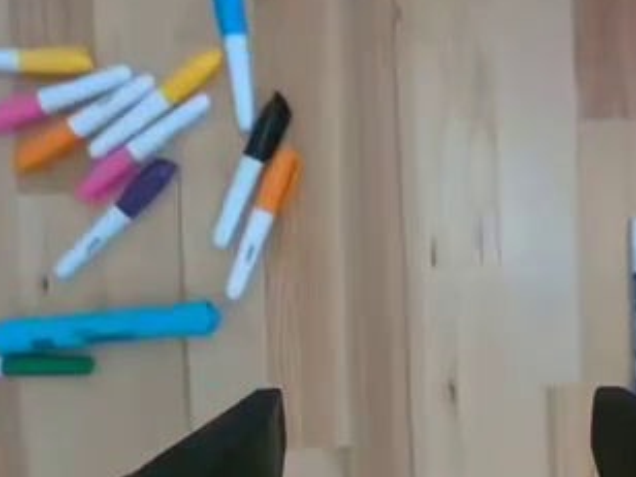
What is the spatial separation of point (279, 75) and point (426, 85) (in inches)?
3.18

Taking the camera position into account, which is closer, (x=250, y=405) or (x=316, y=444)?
(x=250, y=405)

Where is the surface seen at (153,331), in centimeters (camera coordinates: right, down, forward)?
(-8.6, 5.0, 36.1)

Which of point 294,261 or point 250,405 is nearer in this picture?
point 250,405

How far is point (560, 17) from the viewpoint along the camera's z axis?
0.372 metres

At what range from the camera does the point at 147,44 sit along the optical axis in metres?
0.383

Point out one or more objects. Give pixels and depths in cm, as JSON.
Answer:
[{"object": "loose markers", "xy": [114, 126], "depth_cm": 37.4}]

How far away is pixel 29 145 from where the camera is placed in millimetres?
376

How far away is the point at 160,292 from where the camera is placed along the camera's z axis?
1.235 ft

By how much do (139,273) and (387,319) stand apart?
0.455 ft

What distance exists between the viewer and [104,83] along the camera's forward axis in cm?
37.6

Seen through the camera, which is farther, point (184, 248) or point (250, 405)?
point (184, 248)

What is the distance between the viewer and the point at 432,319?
36.8cm

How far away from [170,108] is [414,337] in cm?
18.2

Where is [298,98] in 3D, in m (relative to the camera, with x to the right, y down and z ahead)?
(-0.010, -0.076, 0.378)

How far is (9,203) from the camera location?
0.383m

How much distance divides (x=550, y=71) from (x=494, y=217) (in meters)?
0.087

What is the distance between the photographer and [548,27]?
1.220ft
